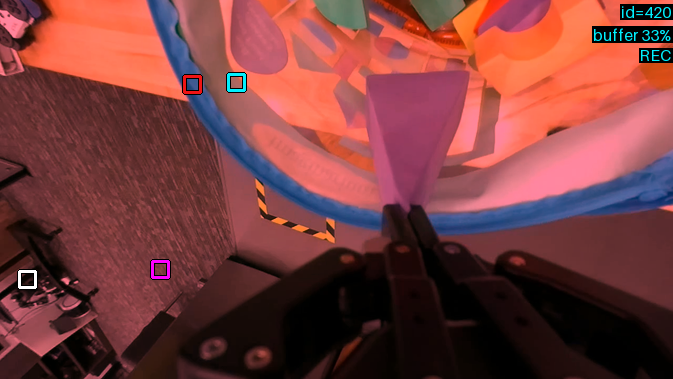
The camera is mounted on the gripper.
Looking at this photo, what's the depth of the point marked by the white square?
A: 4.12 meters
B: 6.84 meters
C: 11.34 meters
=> A
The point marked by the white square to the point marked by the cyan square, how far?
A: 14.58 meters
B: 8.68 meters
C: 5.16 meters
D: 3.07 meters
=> C
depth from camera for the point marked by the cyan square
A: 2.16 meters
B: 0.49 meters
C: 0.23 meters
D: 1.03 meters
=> C
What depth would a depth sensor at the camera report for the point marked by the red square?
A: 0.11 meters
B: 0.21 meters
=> B
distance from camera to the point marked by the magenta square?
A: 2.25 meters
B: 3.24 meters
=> B
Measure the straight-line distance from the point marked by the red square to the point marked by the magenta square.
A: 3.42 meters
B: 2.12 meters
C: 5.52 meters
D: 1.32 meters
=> A
